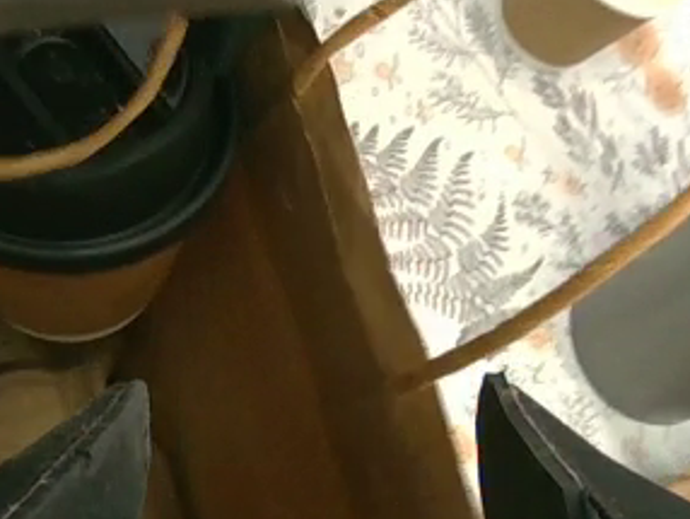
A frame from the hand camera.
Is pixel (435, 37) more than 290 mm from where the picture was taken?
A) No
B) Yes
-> B
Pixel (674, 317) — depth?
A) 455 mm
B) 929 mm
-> A
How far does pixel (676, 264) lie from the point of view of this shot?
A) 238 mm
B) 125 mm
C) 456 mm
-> C
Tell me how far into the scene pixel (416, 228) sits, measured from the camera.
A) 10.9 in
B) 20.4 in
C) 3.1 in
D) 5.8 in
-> B
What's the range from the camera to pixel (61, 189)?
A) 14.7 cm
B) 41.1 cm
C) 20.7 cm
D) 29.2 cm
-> C
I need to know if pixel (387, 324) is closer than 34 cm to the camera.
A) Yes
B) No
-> A
